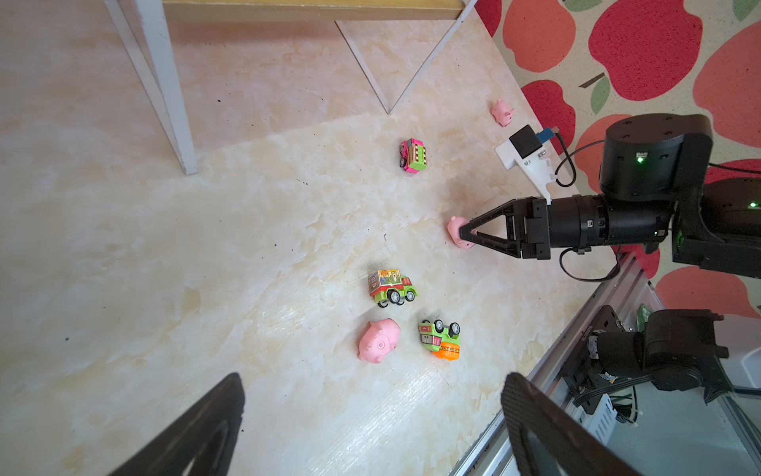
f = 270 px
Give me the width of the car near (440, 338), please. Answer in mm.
46 mm or so.
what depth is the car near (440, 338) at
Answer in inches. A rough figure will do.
The camera is 12 in from the car near (440, 338).
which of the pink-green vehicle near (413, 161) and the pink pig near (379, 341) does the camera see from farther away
The pink-green vehicle, I'd say.
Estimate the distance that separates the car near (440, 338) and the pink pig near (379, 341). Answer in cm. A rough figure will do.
My estimate is 8 cm.
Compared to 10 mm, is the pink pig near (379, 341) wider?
yes
